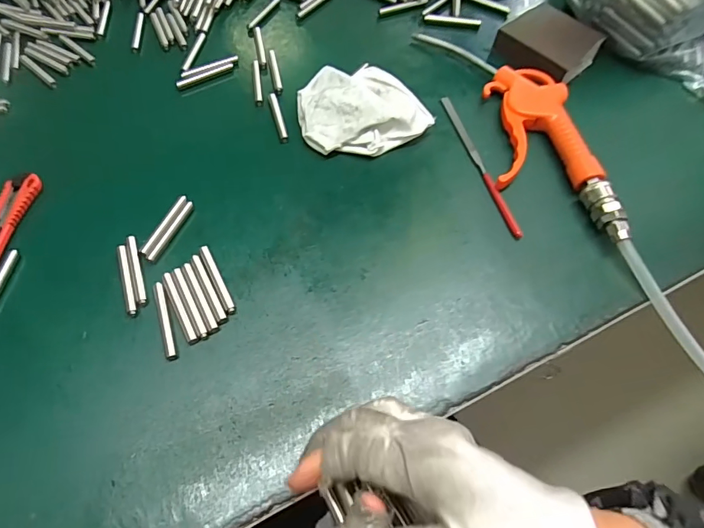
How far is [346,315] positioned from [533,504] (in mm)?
161

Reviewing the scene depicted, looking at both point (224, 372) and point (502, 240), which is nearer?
point (224, 372)

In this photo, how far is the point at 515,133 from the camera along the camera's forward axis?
0.391 metres

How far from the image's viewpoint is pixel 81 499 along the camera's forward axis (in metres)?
0.251

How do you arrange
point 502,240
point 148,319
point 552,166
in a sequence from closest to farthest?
1. point 148,319
2. point 502,240
3. point 552,166

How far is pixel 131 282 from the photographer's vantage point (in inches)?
12.30

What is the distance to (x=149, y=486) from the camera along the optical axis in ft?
0.836

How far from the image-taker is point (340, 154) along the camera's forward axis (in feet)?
1.274

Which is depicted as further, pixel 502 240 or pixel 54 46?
pixel 54 46

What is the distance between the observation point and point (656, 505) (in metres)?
0.212

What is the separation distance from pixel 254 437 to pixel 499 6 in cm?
50.8

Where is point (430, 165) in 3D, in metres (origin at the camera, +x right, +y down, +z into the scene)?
(0.068, -0.086, 0.390)

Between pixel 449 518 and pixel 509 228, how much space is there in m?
0.234

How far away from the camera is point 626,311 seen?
0.329 m

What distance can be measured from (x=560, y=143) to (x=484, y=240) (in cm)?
11.6

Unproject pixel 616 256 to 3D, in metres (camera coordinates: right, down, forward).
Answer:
(0.196, -0.005, 0.343)

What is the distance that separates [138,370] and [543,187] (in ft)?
1.132

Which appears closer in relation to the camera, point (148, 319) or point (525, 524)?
point (525, 524)

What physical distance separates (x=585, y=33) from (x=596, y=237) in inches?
8.89

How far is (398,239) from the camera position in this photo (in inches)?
13.72

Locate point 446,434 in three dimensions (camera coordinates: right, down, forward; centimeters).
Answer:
(4.5, 8.2, 21.5)

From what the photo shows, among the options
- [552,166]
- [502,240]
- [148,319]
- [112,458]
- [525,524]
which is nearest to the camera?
[525,524]

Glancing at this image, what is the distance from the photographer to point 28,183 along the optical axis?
1.134 feet
